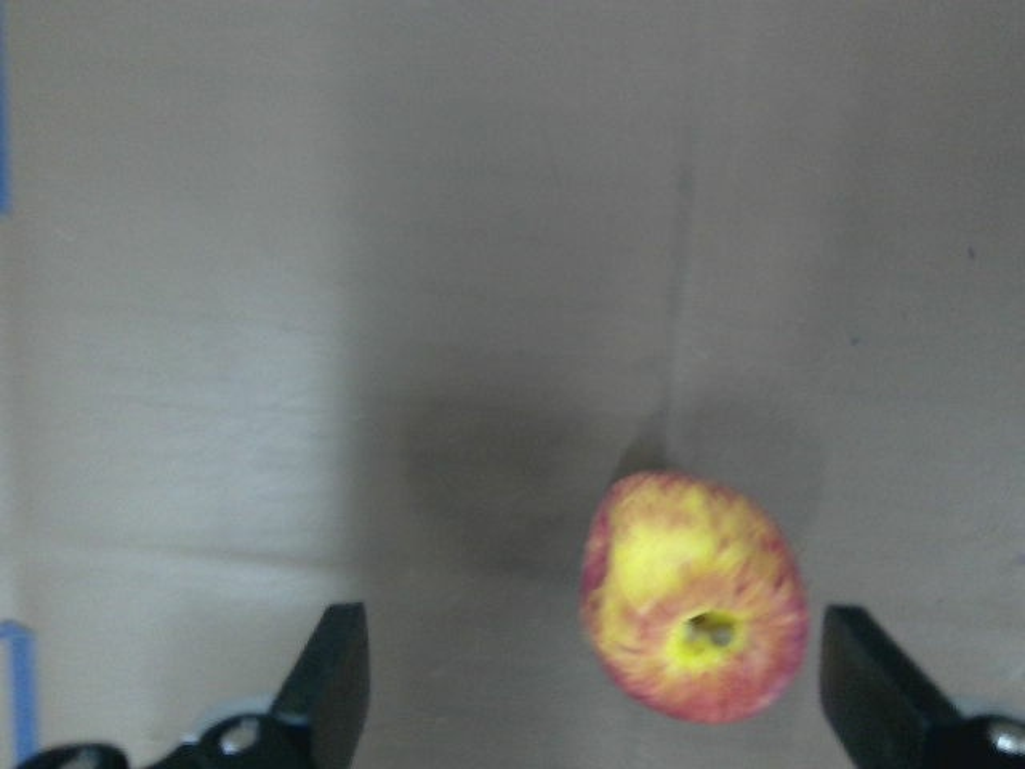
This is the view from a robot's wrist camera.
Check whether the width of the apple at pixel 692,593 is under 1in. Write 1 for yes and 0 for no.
0
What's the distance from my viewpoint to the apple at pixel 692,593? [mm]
about 223mm
